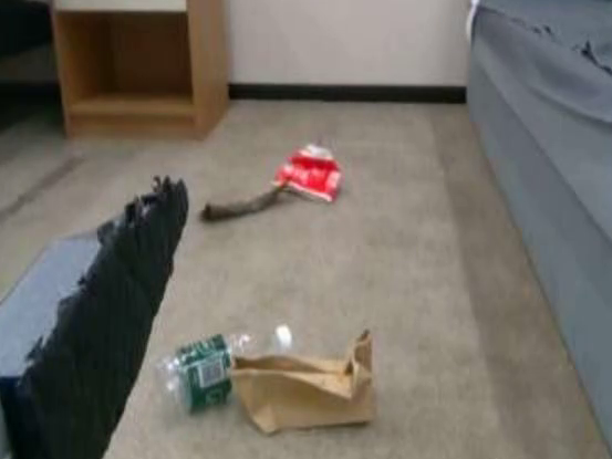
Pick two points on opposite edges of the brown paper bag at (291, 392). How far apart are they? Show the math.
True size ≈ 16.1 cm
Opposite edges: (242, 403), (370, 376)
Apparent size = √((370 - 242)² + (403 - 376)²) = 131 px
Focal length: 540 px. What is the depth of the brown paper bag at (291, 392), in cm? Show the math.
Depth = focal length × true size / apparent size = 540 × 16.1 / 131 = 66.4 cm
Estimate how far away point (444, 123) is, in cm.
170.0
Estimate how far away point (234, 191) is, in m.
1.257
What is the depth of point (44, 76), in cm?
188.8
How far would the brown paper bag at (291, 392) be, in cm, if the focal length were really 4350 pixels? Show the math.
Depth = focal length × true size / apparent size = 4350 × 16.1 / 131 = 534.6 cm
